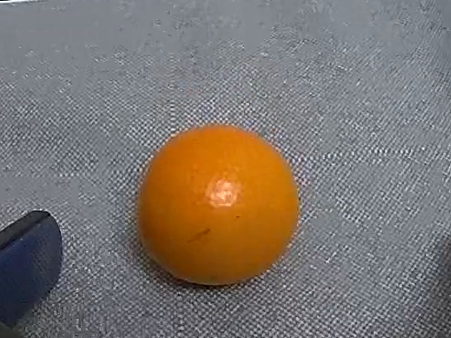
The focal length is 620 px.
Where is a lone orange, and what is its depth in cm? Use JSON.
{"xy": [217, 203], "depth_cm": 13.2}
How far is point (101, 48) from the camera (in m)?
0.204
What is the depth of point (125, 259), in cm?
14.3
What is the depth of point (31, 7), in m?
0.223
